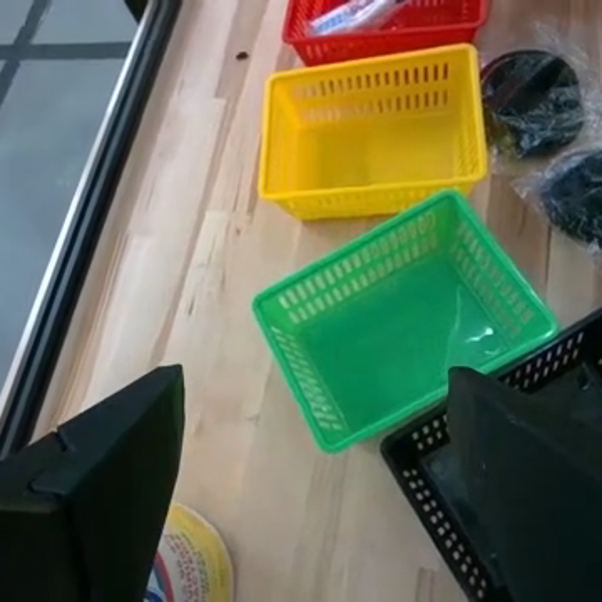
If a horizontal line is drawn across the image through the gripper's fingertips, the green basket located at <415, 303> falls above it.
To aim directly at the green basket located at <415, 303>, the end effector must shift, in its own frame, down.
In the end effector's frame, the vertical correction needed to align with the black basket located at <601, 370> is 0.09 m down.
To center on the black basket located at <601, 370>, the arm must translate right.
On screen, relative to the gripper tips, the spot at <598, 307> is higher.
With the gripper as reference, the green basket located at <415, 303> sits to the right.
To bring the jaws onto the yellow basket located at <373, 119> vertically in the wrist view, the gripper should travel 0.05 m up.
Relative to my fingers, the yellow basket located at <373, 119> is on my right.
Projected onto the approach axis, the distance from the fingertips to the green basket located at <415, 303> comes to 0.26 m.
